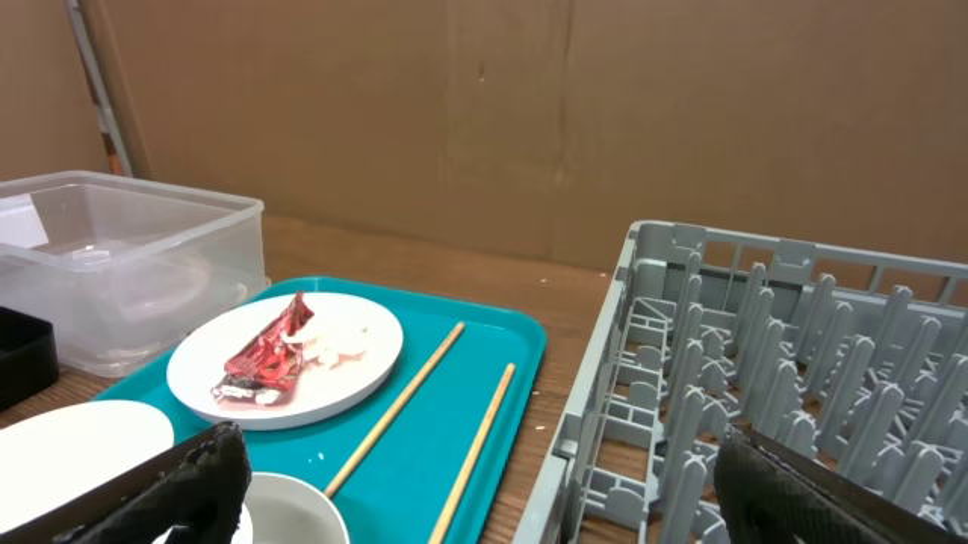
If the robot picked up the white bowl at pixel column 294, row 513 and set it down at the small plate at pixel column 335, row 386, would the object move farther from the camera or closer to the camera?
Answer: farther
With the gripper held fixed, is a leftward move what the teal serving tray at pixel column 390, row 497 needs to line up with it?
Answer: no
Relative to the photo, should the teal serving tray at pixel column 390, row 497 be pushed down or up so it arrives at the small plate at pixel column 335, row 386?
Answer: up
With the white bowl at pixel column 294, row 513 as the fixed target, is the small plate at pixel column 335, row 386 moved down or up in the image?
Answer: down
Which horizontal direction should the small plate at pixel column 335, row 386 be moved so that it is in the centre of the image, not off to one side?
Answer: right
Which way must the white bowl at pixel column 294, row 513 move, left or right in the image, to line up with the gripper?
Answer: right
